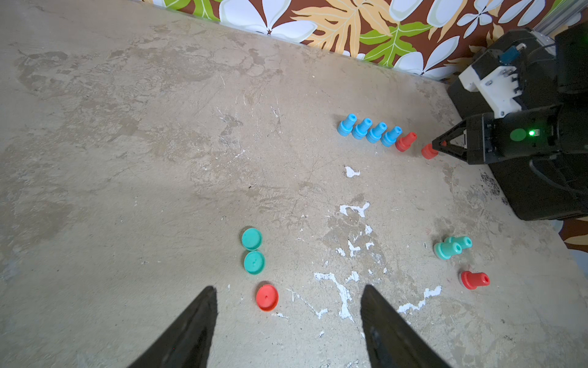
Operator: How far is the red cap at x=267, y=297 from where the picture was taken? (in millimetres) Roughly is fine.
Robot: 246 millimetres
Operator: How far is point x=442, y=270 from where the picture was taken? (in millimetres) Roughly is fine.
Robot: 342 millimetres
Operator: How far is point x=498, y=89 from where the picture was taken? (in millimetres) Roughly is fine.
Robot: 291 millimetres
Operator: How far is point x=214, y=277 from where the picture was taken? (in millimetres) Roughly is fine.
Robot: 240 millimetres
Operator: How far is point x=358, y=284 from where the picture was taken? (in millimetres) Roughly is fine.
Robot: 288 millimetres
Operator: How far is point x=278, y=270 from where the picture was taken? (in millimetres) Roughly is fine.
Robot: 264 millimetres
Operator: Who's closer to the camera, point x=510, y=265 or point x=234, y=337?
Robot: point x=234, y=337
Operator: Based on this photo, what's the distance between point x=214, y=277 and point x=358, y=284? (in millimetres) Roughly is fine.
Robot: 192 millimetres
